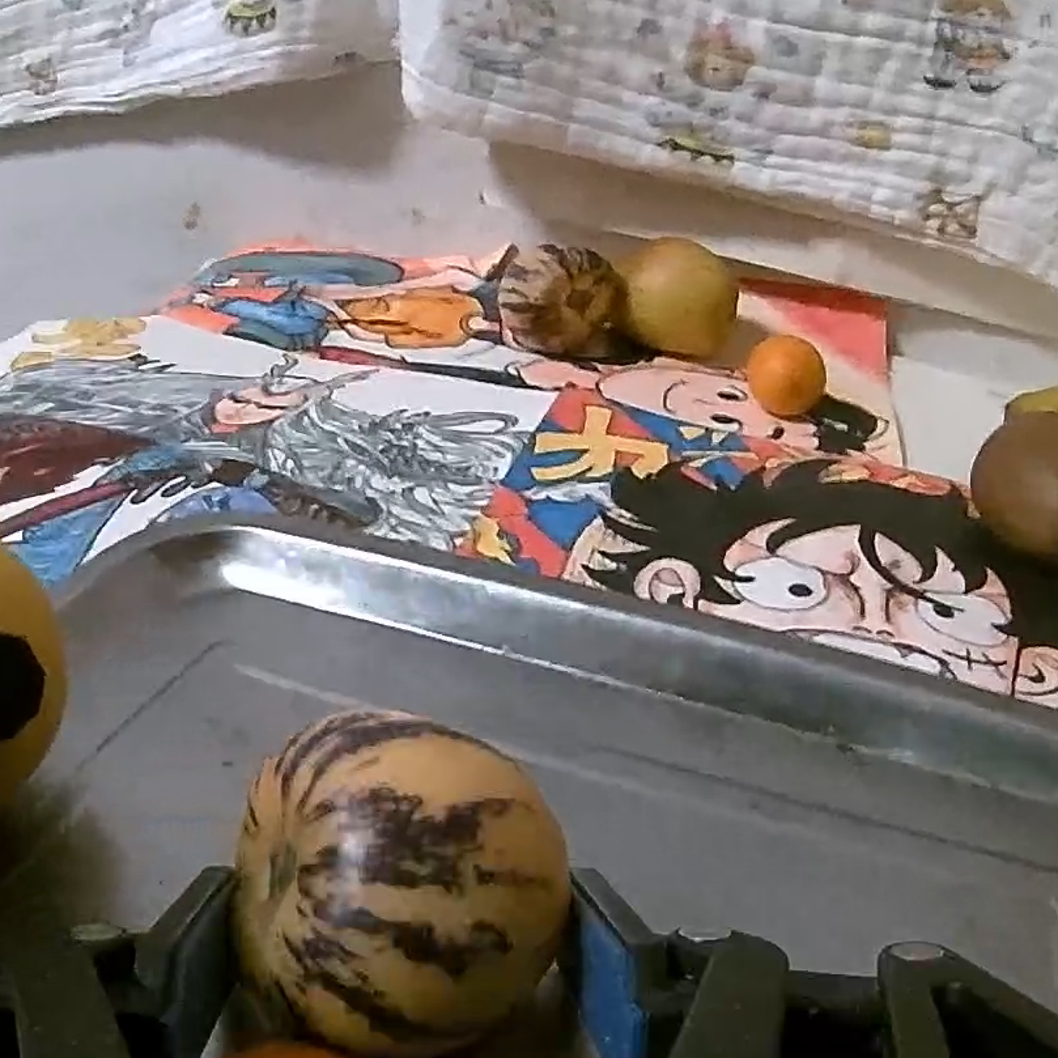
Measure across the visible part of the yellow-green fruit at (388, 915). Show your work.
Real size ≈ 4.3 cm
Edge pixels: (344, 1049), (451, 729)
Apparent size = √((451 - 344)² + (1049 - 729)²) = 337 px
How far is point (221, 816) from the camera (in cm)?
20.0
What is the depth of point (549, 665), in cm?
23.9
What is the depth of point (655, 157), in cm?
40.2
